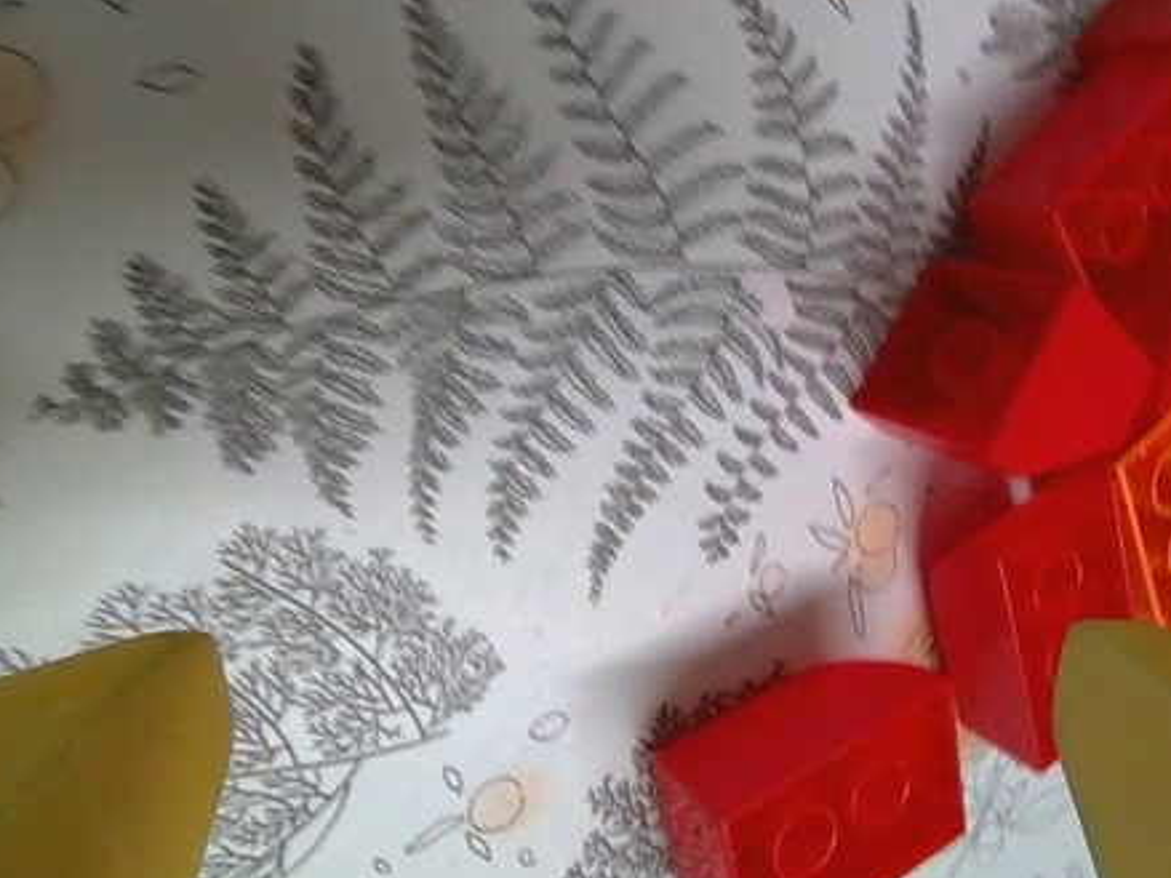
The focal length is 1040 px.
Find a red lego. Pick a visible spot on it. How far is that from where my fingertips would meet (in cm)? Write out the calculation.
Where the fingertips would meet: pixel (642, 672), depth ≈ 9.4 cm
Red lego: pixel (817, 791), depth ≈ 16.1 cm
Forward = object depth − fingertip depth = 16.1 − 9.4 = 6.7 cm
Right of the fingertips ≈ 2.8 cm
Down from the fingertips ≈ 4.3 cm
Distance = √(forward² + right² + down²) = √(6.7² + 2.8² + 4.3²) = 8.4 cm
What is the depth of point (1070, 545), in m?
0.185
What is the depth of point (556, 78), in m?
0.148
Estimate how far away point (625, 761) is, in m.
0.170
